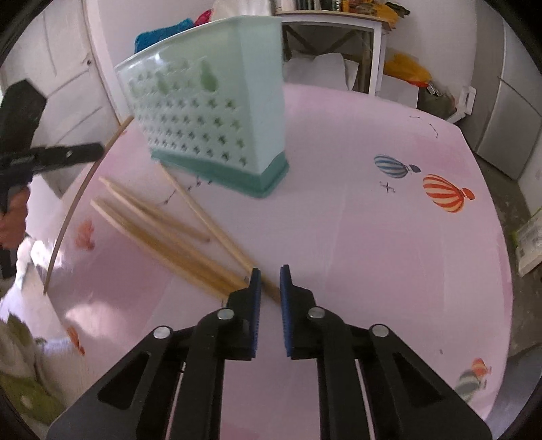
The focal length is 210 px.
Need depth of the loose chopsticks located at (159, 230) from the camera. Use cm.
Approximately 17.0 cm
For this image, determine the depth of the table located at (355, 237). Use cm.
Approximately 15.2 cm
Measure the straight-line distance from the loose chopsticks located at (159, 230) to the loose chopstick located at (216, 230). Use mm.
Approximately 58 mm
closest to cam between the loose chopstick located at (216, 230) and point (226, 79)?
Point (226, 79)
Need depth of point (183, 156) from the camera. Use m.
Approximately 0.201 m
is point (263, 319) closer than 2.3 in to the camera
No
